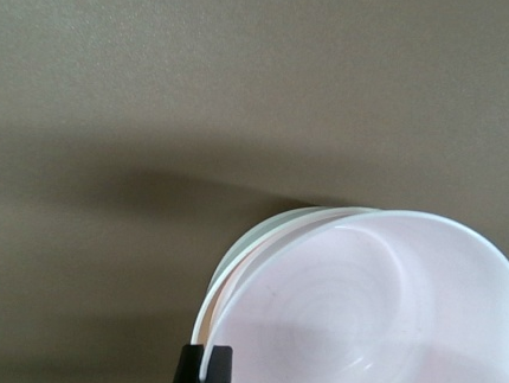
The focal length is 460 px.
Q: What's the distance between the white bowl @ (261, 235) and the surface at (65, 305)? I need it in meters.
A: 0.094 m
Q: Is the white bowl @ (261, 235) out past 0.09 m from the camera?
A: Yep
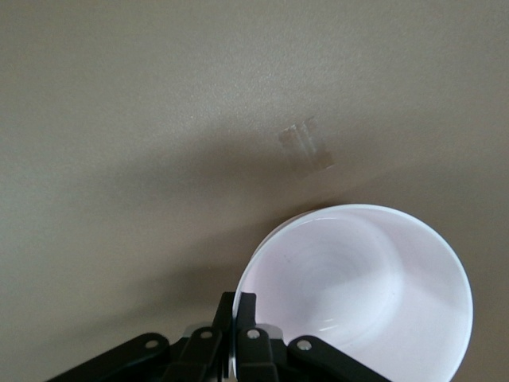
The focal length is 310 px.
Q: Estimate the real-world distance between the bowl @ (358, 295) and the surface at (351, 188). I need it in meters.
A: 0.070 m
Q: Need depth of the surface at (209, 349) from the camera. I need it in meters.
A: 0.108 m
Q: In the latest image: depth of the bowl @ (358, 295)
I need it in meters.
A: 0.192 m
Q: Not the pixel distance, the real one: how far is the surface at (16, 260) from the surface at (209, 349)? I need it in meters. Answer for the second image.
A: 0.144 m
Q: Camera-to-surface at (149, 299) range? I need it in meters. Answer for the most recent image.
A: 0.185 m
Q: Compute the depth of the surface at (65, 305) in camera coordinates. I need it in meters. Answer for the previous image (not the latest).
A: 0.199 m
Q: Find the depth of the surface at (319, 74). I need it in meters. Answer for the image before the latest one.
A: 0.202 m
